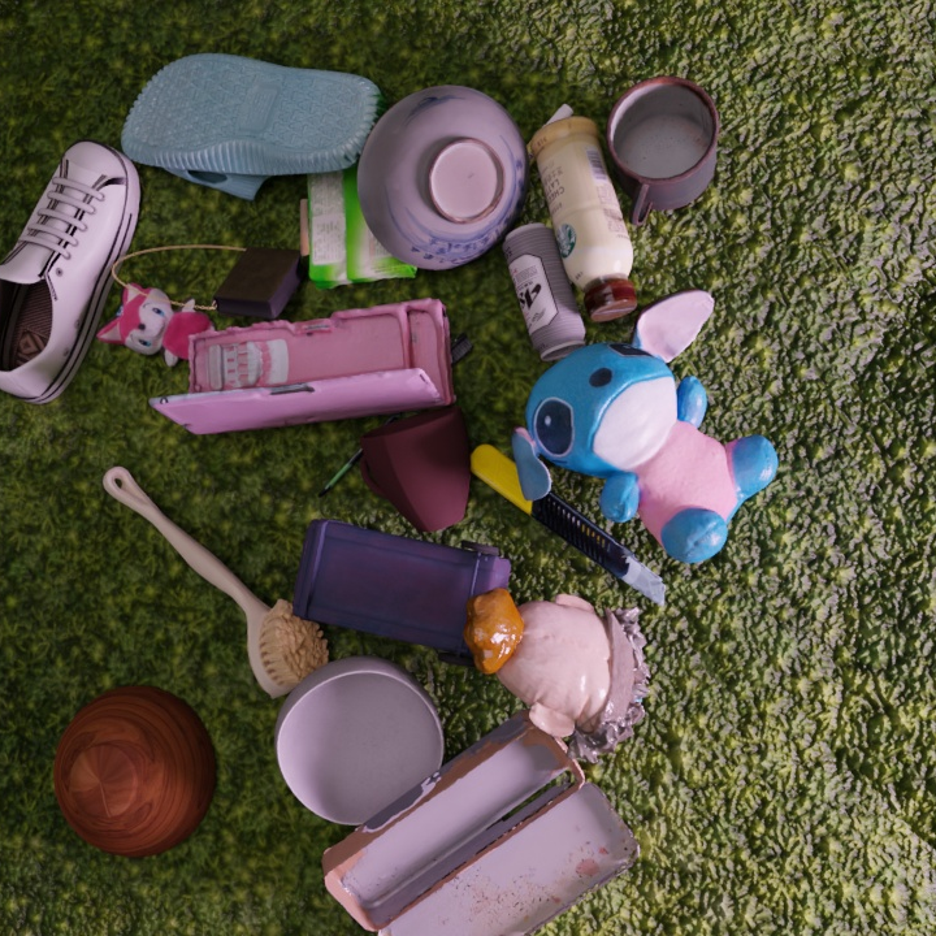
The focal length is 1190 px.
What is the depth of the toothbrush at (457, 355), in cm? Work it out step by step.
Opposite edges: (470, 339), (318, 494)
Real size parallel to the image plane ≈ 18.5 cm
Apparent size = √((470 − 318)² + (494 − 339)²) = 217 px
Depth = focal length × real size / apparent size = 1190 × 18.5 / 217 = 101.5 cm
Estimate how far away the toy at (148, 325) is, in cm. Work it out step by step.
Opposite edges: (122, 294), (213, 327)
Real size parallel to the image plane ≈ 8.6 cm
Apparent size = √((213 − 122)² + (327 − 294)²) = 97 px
Depth = focal length × real size / apparent size = 1190 × 8.6 / 97 = 105.5 cm
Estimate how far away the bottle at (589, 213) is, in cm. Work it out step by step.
Opposite edges: (556, 111), (616, 319)
Real size parallel to the image plane ≈ 17.5 cm
Apparent size = √((616 − 556)² + (319 − 111)²) = 216 px
Depth = focal length × real size / apparent size = 1190 × 17.5 / 216 = 96.4 cm
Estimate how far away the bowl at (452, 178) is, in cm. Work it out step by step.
Opposite edges: (441, 85), (441, 270)
Real size parallel to the image plane ≈ 14.8 cm
Apparent size = 270 − 85 = 185 px
Depth = focal length × real size / apparent size = 1190 × 14.8 / 185 = 95.2 cm
